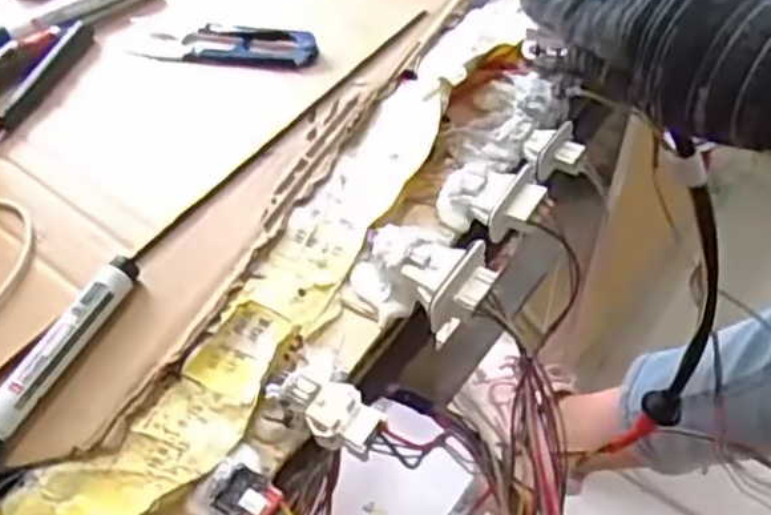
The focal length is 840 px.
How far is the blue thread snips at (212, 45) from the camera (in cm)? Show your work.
Opposite edges: (132, 41), (318, 51)
True size ≈ 10.9 cm
Size in pixels = √((318 - 132)² + (51 - 41)²) = 186 px
Distance from the camera = focal length × true size / size in pixels = 840 × 10.9 / 186 = 49.2 cm
